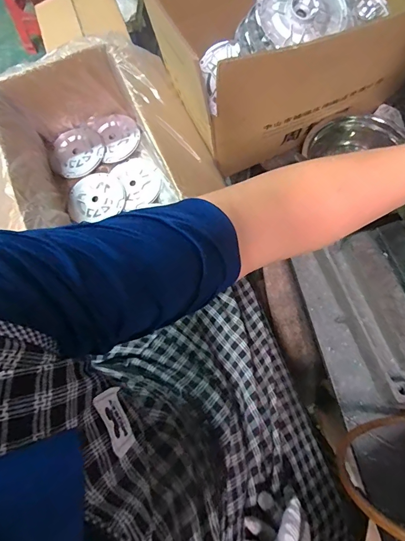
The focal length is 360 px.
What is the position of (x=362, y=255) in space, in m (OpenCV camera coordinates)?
(0.280, -0.030, 0.623)

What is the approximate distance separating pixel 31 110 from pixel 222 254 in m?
0.716

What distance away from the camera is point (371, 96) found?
0.698 m

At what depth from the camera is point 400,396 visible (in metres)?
0.584

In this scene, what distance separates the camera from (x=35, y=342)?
21.3cm

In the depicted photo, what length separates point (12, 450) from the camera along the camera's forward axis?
196mm

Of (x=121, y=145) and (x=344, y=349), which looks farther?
(x=121, y=145)

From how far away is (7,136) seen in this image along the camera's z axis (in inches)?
27.59

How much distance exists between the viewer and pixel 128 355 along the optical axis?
56.2 cm

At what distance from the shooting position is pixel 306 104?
611 mm

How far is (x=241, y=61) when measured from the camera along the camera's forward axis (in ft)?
1.533

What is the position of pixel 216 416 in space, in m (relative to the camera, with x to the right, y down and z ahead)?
(0.021, 0.201, 0.548)

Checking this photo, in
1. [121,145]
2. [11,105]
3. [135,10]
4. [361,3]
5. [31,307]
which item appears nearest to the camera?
[31,307]

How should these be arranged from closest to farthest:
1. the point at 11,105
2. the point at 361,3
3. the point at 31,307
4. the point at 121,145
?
the point at 31,307 < the point at 361,3 < the point at 11,105 < the point at 121,145

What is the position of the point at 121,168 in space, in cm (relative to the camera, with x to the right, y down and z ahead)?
(-19.6, -25.2, 86.0)

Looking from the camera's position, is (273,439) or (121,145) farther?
(121,145)

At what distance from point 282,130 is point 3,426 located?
25.27 inches

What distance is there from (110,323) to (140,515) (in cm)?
11.0

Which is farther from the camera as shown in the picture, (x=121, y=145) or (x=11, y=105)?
(x=121, y=145)

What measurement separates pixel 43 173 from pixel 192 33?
44.2 cm

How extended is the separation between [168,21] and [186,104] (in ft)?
0.581

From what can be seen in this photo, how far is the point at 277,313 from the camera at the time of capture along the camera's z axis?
100.4 cm

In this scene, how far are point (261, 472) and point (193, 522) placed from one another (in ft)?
0.919
